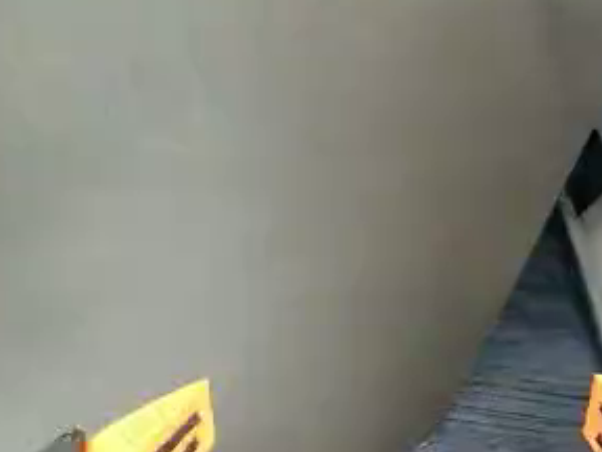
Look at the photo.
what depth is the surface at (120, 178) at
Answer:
It's about 40 cm away.
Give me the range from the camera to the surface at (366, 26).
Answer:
Approximately 38 cm.
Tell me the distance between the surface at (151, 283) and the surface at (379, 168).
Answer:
Roughly 23 cm in a straight line.
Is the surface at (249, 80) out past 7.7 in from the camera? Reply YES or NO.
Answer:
YES.
